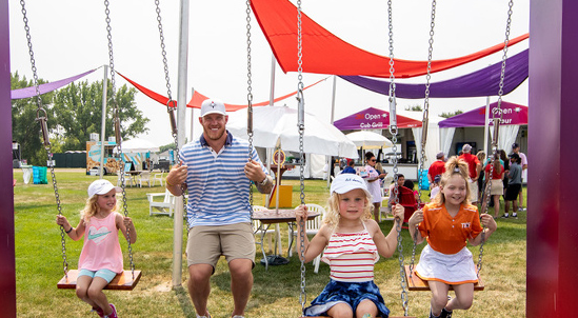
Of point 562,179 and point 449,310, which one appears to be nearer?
point 562,179

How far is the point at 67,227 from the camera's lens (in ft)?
13.4

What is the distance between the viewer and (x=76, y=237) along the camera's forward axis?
4.28 metres

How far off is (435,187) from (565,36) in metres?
2.14

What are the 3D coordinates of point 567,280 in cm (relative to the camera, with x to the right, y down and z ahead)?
(166, 73, 332)

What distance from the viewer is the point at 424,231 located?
4.36m

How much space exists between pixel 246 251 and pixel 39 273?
5032 millimetres

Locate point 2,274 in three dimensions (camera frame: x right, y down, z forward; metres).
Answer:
(-1.86, 0.75, 3.49)

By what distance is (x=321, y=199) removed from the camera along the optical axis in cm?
1628

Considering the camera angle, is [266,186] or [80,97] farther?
[80,97]

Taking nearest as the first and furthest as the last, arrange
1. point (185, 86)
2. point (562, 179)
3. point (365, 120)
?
point (562, 179) → point (185, 86) → point (365, 120)

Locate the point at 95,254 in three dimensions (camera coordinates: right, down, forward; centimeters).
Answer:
(-157, 77, 438)

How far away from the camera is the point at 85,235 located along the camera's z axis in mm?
4514

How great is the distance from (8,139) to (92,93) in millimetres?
57440

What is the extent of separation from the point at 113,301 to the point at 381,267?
4.03 metres

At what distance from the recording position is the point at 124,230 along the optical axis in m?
4.28

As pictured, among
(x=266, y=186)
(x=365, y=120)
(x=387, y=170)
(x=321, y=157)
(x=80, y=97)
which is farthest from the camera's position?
(x=80, y=97)

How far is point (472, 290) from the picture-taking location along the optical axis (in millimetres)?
4238

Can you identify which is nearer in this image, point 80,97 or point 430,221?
point 430,221

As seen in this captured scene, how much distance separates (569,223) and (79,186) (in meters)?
22.2

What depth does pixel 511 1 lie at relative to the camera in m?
3.62

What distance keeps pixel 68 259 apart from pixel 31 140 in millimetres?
57185

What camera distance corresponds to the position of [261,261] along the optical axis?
8.49 meters
